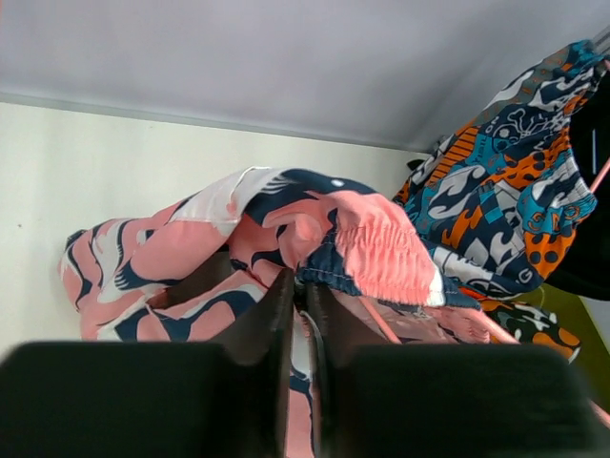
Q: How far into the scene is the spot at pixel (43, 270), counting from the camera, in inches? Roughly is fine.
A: 17 inches.
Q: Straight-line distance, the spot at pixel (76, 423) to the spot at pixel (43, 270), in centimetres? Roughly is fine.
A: 50 centimetres.
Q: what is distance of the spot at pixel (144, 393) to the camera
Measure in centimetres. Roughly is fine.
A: 3 centimetres.
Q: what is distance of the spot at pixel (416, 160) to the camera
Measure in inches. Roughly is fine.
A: 34 inches.
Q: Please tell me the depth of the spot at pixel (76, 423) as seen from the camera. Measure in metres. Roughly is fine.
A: 0.03 metres.
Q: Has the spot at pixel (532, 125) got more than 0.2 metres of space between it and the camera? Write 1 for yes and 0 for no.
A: 1
